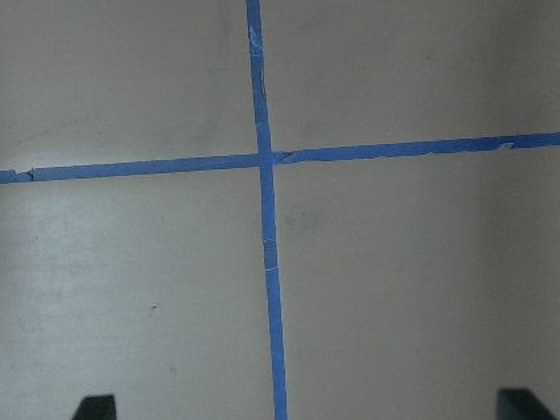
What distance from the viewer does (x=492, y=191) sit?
471 millimetres

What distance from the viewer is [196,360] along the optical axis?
493 millimetres

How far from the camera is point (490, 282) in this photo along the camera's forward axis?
483 mm

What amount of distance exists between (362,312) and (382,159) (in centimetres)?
12.0

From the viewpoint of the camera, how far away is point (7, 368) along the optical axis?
0.493m

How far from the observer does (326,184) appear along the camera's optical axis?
46.9cm

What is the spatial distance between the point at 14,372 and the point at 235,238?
0.209m

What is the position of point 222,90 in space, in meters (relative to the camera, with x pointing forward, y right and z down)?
(0.456, -0.043, -0.089)

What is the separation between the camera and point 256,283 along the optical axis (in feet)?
1.582

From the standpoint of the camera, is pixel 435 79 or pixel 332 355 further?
pixel 332 355

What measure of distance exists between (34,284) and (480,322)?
34.8 cm

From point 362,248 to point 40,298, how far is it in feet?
0.830

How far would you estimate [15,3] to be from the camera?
1.458 ft

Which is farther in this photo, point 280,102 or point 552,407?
point 552,407

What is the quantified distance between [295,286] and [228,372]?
8.8cm

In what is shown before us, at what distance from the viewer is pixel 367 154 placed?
1.527 ft

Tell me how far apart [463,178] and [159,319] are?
25.7 cm

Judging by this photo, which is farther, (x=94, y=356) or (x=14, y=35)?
(x=94, y=356)

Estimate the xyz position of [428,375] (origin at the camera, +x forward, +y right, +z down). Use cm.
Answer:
(49.6, 11.6, 12.9)

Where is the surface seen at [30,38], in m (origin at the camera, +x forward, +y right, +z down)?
(0.449, -0.186, -0.128)

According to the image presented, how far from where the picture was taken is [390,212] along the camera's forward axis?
1.553ft
